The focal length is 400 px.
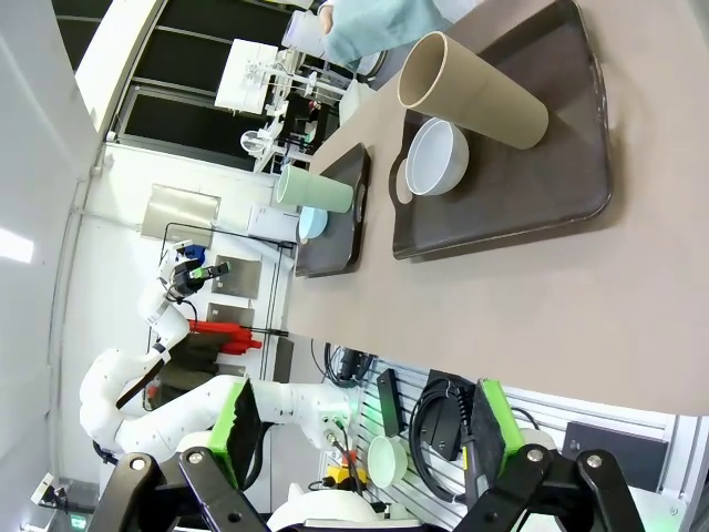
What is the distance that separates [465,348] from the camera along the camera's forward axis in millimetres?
488

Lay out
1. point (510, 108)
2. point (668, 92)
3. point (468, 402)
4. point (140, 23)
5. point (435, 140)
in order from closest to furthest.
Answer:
1. point (668, 92)
2. point (510, 108)
3. point (435, 140)
4. point (468, 402)
5. point (140, 23)

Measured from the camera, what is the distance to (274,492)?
401.6cm

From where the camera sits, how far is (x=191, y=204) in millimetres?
3944

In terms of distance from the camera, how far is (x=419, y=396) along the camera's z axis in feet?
2.609

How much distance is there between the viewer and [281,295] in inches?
173.57

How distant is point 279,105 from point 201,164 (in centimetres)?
131.7

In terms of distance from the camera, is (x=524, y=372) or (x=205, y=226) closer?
(x=524, y=372)

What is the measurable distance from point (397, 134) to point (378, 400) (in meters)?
0.606

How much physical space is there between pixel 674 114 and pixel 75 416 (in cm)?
470.1

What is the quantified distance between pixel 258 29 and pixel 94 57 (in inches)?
74.81

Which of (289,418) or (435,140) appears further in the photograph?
(289,418)

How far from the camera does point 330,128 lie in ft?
10.750

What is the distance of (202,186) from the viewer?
3.996 metres

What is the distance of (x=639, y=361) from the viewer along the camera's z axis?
0.277 metres

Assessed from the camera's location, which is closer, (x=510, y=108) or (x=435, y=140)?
(x=510, y=108)

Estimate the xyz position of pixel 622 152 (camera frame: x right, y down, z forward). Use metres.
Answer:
(0.250, -0.117, 0.314)

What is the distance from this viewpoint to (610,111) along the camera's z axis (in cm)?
32.6

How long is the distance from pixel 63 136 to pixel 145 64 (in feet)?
5.407

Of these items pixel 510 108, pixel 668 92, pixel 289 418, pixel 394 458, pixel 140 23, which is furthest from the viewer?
pixel 140 23

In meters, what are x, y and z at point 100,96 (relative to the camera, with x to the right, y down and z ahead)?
(-2.609, -1.792, 3.170)

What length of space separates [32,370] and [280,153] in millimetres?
2951

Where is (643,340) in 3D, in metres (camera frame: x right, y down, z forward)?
(0.239, 0.055, 0.277)
